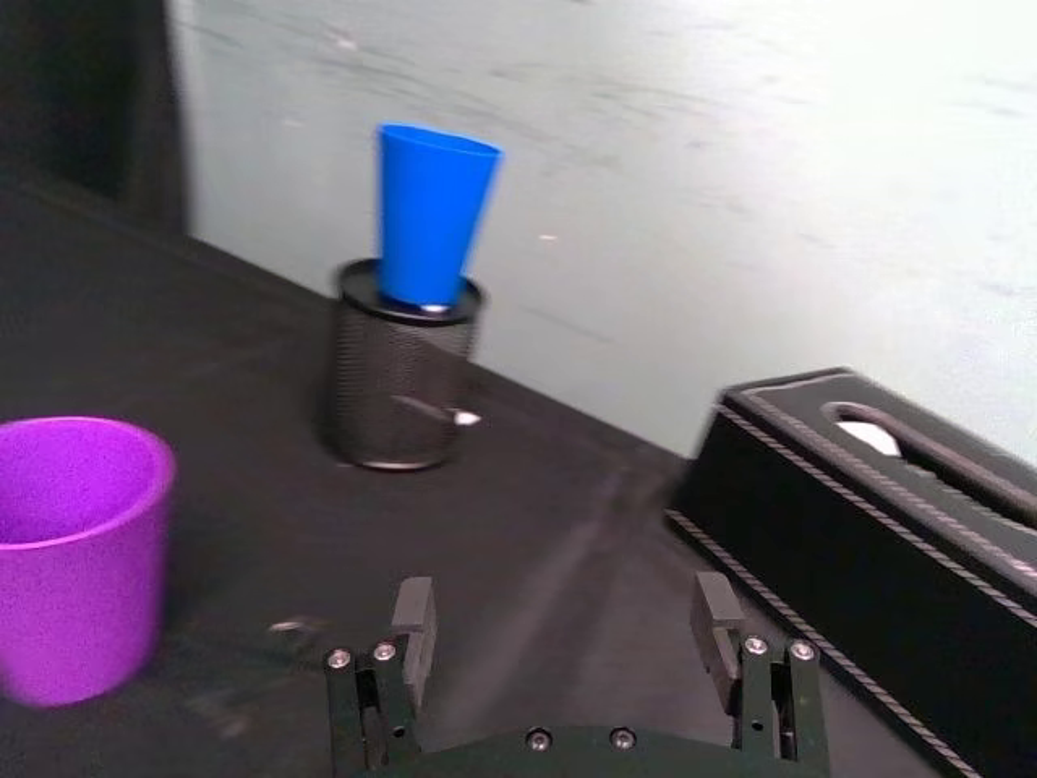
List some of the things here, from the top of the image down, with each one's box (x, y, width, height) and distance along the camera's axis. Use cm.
blue cup: [379, 125, 123, 181]; 30.1 cm
black mesh pen holder: [329, 259, 154, 211]; 33.3 cm
black tissue box: [668, 368, 369, 410]; 26.9 cm
purple cup: [0, 417, 175, 290]; 22.6 cm

